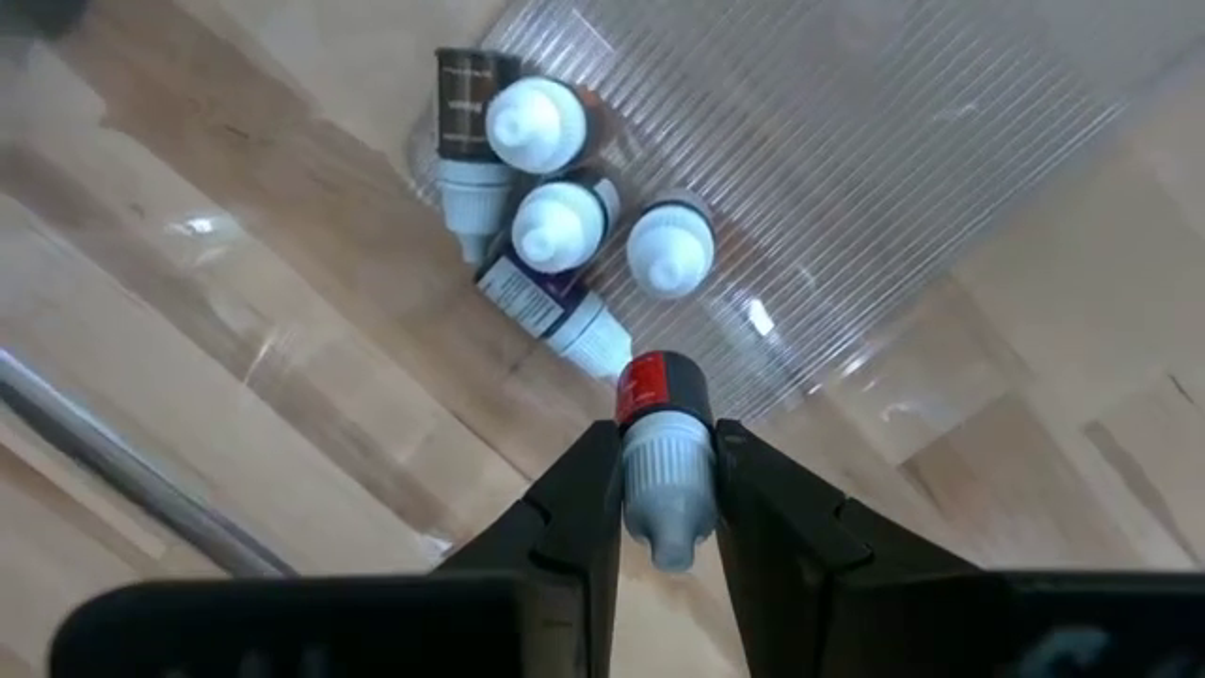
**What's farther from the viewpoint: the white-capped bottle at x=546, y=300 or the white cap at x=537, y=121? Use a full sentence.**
From the camera's viewpoint, the farther of the white-capped bottle at x=546, y=300 and the white cap at x=537, y=121 is the white-capped bottle.

